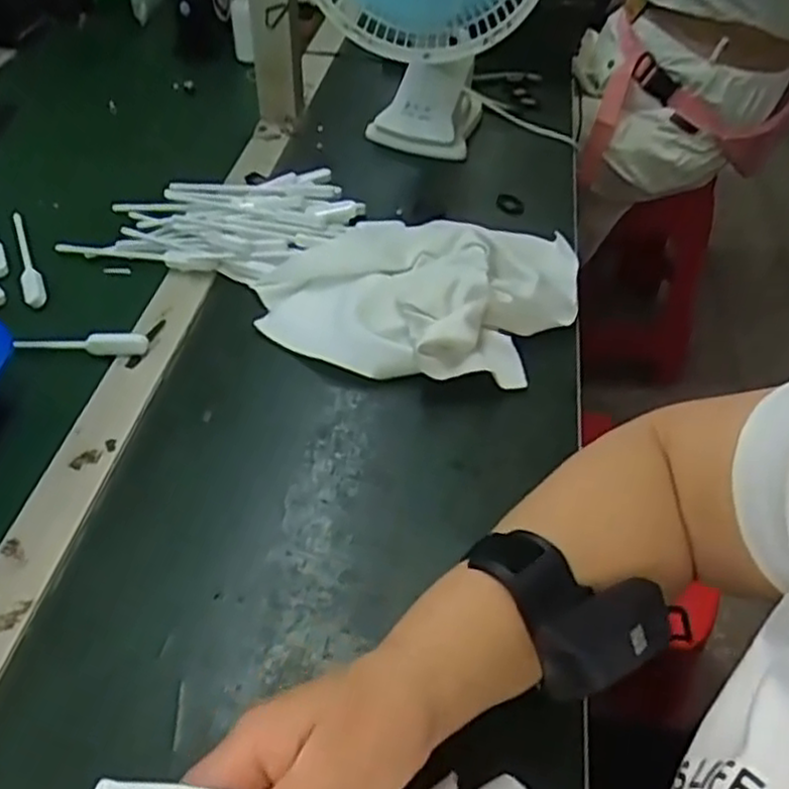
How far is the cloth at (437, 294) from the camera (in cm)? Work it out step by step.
Edges: (255, 288), (576, 312)
Physical size ≈ 25.5 cm
Size in pixels = √((576 − 255)² + (312 − 288)²) = 322 px
Focal length ≈ 730 px
Depth = focal length × physical size ÷ size in pixels = 730 × 25.5 ÷ 322 = 57.8 cm
